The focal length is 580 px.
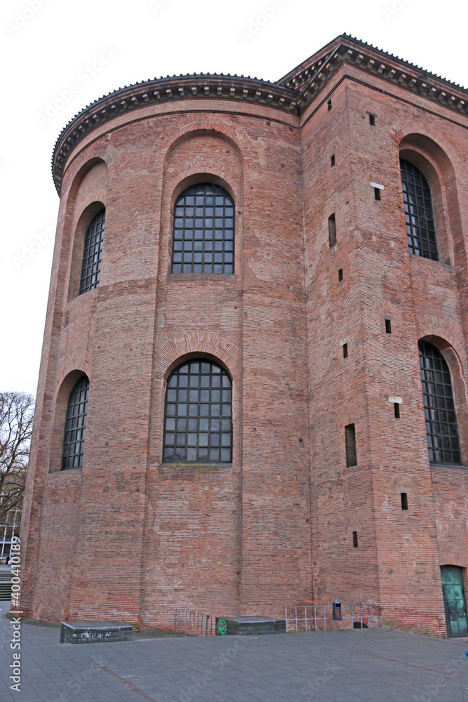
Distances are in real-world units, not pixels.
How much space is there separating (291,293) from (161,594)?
8.63m

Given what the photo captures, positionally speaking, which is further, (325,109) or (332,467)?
(325,109)

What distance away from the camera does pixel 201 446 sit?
15328 mm

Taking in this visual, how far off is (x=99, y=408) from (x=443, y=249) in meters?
10.9

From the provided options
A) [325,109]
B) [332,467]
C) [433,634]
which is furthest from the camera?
[325,109]

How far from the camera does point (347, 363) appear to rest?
46.1 ft

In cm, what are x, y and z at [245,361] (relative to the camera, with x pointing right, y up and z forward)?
(30, -27, 1534)

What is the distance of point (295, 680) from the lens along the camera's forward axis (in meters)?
7.11

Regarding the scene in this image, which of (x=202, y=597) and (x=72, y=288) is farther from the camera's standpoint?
(x=72, y=288)

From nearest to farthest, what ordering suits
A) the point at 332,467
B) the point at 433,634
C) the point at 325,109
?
the point at 433,634
the point at 332,467
the point at 325,109

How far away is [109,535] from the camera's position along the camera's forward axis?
46.8ft

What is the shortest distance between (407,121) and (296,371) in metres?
7.99

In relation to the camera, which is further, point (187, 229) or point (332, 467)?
point (187, 229)

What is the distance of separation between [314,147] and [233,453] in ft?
30.9

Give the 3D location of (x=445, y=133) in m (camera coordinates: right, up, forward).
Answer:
(6.45, 6.63, 17.56)

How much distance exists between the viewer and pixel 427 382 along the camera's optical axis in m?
15.3

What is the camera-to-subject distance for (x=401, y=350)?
13.9 metres

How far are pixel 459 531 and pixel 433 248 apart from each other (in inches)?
319

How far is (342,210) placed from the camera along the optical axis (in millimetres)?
15258

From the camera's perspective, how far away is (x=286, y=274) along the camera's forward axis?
1666 centimetres

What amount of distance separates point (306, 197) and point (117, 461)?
9.50m

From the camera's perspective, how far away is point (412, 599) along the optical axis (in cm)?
1197

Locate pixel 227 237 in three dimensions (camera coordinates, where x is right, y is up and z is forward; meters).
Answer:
(-0.19, 3.41, 17.31)
